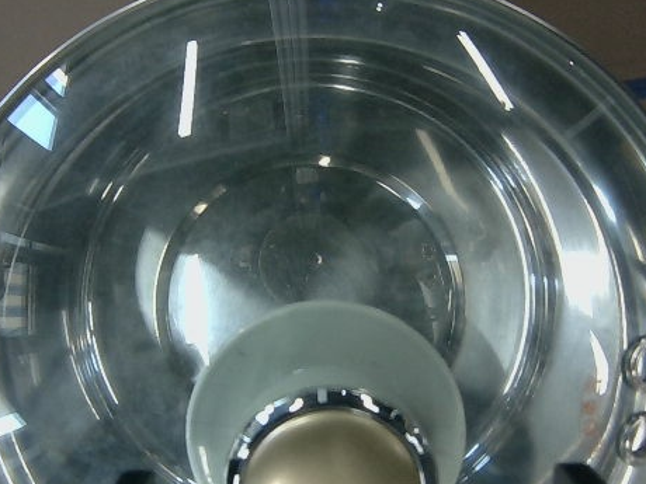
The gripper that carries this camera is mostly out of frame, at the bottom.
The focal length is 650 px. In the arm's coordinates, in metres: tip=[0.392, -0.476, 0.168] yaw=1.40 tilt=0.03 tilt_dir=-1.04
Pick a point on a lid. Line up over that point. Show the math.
Lid: at (127, 275)
Going straight down, the gripper lands at: (350, 479)
Offset right in the image ≈ -0.086 m
Offset up in the image ≈ 0.034 m
Image right, in the arm's axes = (cos(yaw), sin(yaw)) = (cos(1.40), sin(1.40)) = (0.170, 0.985)
Image up, in the arm's axes = (-sin(yaw), cos(yaw)) = (-0.985, 0.170)
Move = offset right × image right + offset up × image up = -0.086 × (0.170, 0.985) + 0.034 × (-0.985, 0.170) = (-0.048, -0.079) m
Target = tip + move = (0.392, -0.476) + (-0.048, -0.079) = (0.344, -0.555) m
Length of the move = √((-0.048)² + (-0.079)²) = 0.092 m
Lined up before moving (within 0.02 m)? 0.092 ≥ 0.02, so no
